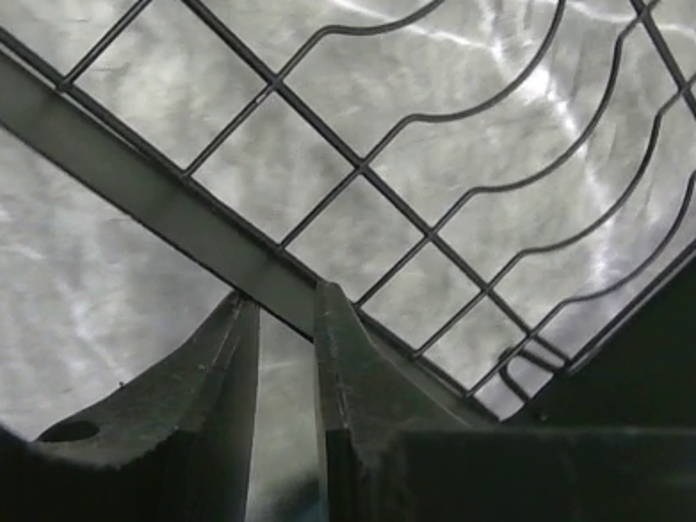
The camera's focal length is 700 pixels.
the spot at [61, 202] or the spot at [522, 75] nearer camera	the spot at [61, 202]
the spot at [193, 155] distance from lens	19.4 cm
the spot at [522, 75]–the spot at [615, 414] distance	13.5 cm
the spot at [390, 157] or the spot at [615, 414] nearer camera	the spot at [390, 157]
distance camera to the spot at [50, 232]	18.8 cm
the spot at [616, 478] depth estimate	3.4 cm
